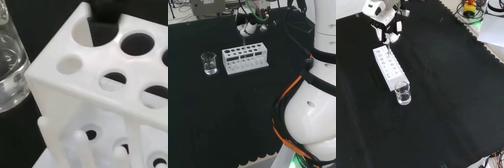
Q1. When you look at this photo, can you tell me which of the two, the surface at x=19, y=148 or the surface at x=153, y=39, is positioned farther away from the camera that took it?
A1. surface at x=19, y=148

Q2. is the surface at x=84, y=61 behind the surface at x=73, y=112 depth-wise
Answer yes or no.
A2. no

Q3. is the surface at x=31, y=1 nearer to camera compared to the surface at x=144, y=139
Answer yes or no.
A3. no

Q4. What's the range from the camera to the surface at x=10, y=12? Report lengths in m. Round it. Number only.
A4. 0.44

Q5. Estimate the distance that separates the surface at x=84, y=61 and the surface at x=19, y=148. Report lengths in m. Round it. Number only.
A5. 0.11

